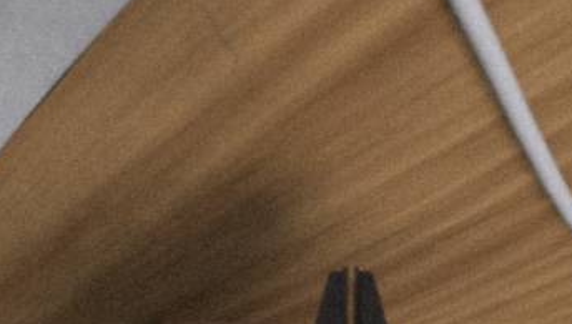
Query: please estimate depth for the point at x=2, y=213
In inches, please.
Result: 7.1 in
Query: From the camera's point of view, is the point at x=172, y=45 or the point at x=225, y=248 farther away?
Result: The point at x=225, y=248
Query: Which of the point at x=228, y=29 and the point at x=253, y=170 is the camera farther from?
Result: The point at x=253, y=170
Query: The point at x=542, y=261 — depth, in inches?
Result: 7.3 in
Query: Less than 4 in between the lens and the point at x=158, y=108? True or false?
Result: False
